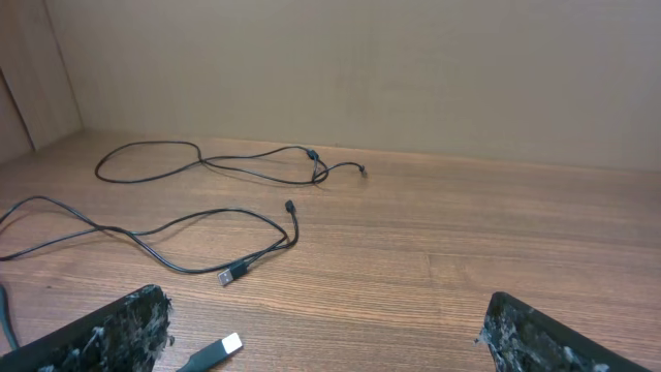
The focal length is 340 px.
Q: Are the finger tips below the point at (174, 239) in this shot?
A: Yes.
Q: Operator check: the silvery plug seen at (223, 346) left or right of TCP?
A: The answer is left.
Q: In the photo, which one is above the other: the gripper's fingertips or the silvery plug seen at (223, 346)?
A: The gripper's fingertips appear above the silvery plug seen at (223, 346) in the photo.
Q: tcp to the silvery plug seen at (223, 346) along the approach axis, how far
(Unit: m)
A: 0.109 meters more.
